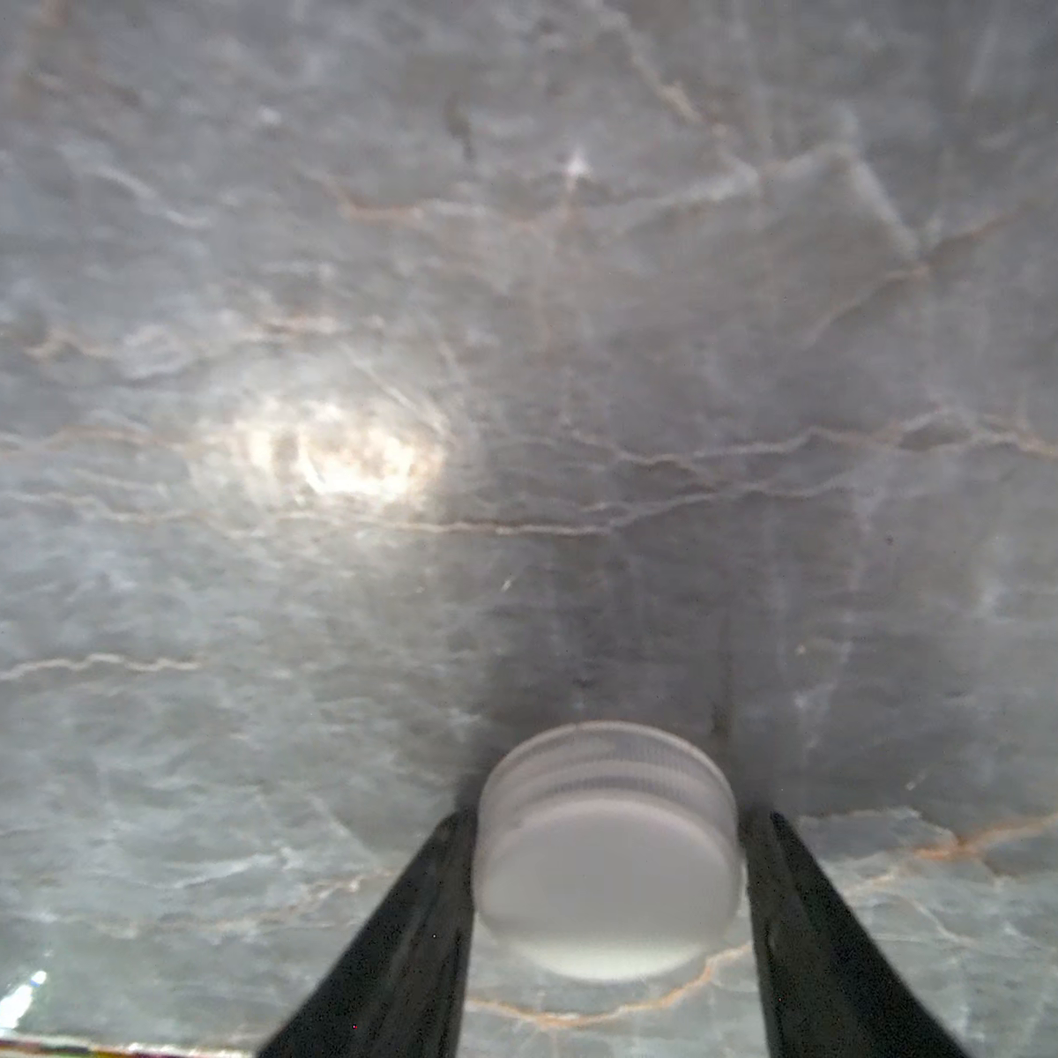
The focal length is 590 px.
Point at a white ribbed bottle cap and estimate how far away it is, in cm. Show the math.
Position in the image: (607, 846)
Edges: (476, 851), (738, 851)
Span in the image = 738 − 476 = 262 px
Actual span ≈ 3.7 cm
Distance = focal length × actual span ÷ span in the image = 590 × 3.7 ÷ 262 = 8.3 cm
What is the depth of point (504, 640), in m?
0.080
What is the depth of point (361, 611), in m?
0.078
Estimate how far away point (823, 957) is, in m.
0.066
